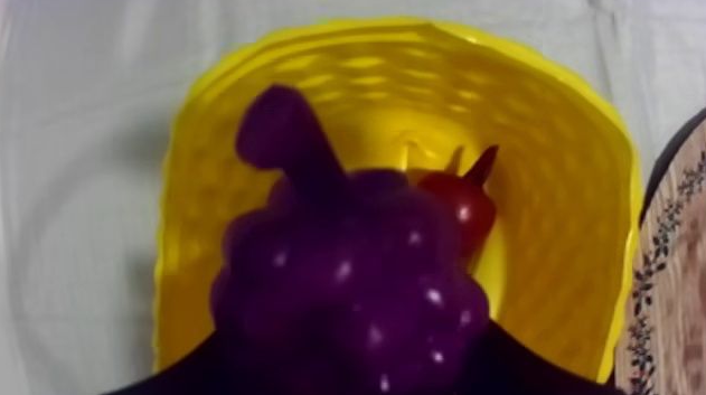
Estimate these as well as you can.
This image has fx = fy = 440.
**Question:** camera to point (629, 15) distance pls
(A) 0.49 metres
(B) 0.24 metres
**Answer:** B

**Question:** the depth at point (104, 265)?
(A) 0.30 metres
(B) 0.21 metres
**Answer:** A

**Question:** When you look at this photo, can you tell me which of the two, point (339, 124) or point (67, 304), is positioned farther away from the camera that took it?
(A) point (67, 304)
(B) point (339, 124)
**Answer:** A

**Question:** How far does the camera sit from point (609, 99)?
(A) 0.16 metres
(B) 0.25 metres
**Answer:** B

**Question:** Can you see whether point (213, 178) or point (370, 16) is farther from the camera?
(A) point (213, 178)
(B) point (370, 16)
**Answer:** B

